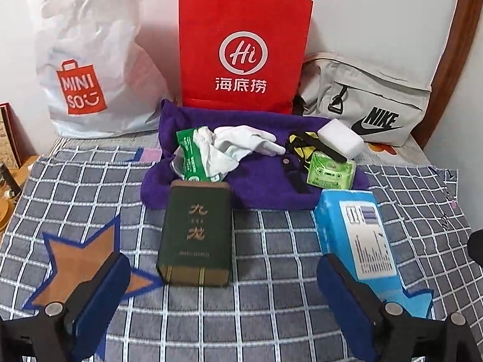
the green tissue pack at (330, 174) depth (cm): 38.0
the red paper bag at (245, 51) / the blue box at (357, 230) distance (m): 0.340
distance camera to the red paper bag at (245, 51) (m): 0.403
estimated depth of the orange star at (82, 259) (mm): 297
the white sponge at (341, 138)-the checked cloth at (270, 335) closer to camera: checked cloth
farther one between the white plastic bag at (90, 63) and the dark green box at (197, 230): white plastic bag
